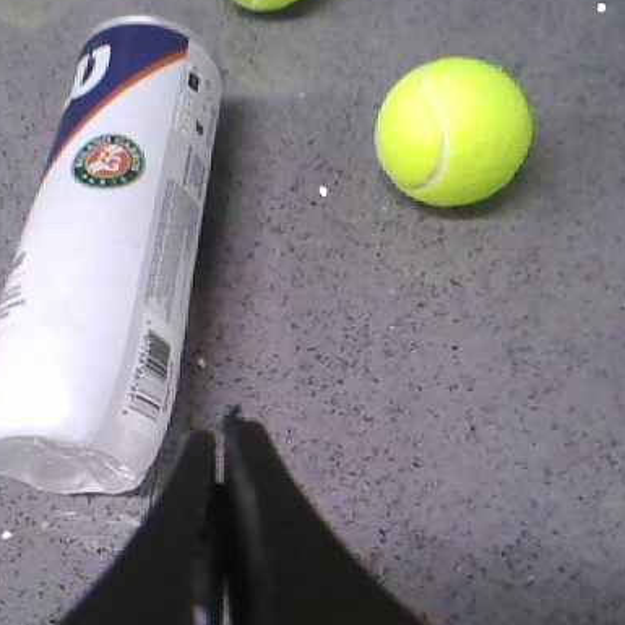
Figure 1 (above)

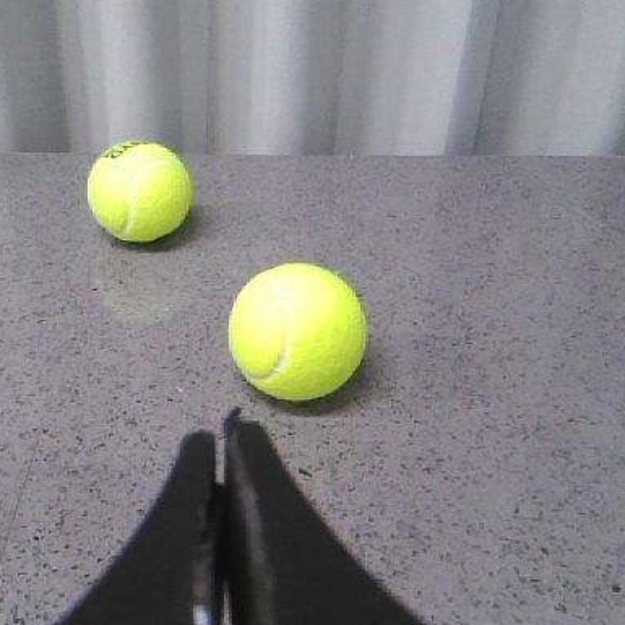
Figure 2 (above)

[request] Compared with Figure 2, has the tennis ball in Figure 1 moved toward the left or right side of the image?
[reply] Right.
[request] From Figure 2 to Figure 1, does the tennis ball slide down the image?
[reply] No.
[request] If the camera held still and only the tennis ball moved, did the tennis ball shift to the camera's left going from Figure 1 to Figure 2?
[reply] Yes.
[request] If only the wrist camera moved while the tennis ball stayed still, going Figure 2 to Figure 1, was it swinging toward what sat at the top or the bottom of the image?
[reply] The bottom.
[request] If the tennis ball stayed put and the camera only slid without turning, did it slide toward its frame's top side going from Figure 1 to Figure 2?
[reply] Yes.
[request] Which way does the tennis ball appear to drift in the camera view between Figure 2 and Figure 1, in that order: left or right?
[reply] Right.
